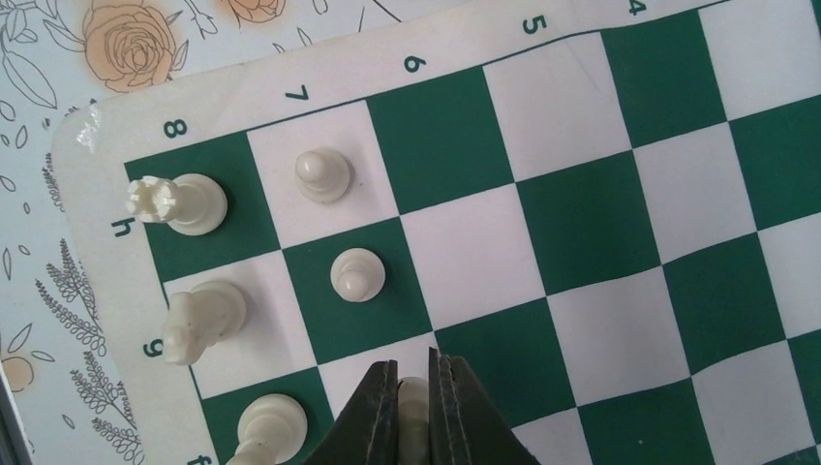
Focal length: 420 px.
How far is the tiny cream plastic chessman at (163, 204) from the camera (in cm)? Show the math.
True size ~ 2.8 cm
Opposite edges: (126, 204), (227, 204)
Size in the image = 227 - 126 = 101 px
Distance = focal length * true size / size in the image = 420 * 2.8 / 101 = 11.6 cm
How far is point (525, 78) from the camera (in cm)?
12.7
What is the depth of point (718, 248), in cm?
13.2
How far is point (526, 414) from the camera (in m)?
0.130
